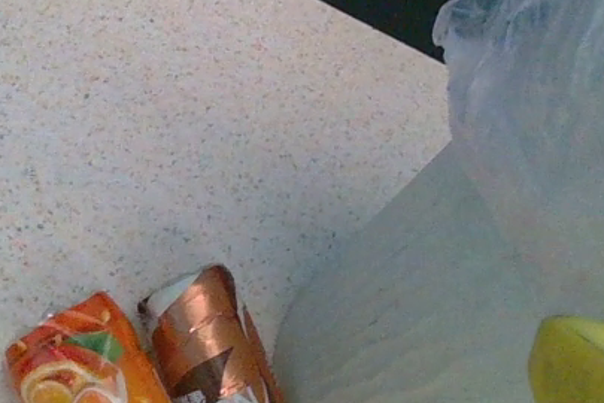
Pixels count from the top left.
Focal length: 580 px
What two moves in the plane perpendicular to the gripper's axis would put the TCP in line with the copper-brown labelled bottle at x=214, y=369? Left: 1.5 cm and down: 16.6 cm.
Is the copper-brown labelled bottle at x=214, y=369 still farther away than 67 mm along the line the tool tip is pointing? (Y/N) Y.
